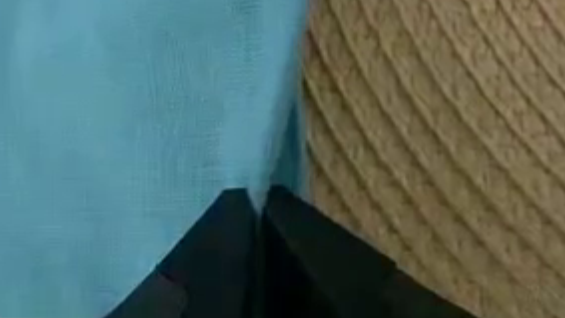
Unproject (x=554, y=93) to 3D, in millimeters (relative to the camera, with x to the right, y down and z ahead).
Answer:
(43, -11, 111)

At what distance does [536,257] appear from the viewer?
0.369 ft

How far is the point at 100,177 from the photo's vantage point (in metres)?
0.133

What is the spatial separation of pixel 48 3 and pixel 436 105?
0.274 ft

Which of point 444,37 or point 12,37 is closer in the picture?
point 444,37

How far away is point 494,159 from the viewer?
0.113m

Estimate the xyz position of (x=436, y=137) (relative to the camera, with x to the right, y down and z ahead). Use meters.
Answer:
(0.026, -0.004, 0.116)

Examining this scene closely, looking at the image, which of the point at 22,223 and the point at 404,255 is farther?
the point at 22,223

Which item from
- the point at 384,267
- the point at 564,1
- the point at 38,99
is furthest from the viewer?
the point at 38,99

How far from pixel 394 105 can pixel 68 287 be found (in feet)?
0.254

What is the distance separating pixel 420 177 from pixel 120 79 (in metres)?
0.062

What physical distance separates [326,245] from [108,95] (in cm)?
6.7

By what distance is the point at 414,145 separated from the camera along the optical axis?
0.117m

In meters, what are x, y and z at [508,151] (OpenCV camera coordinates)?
(0.037, -0.002, 0.113)

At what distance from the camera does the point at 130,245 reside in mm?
131

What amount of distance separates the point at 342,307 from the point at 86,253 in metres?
0.082

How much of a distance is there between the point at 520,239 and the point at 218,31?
0.210ft

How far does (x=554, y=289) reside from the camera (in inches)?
4.40

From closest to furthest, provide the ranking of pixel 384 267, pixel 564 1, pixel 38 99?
pixel 384 267 → pixel 564 1 → pixel 38 99

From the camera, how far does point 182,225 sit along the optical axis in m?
0.127

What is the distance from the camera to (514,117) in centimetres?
11.2

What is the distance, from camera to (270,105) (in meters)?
0.120
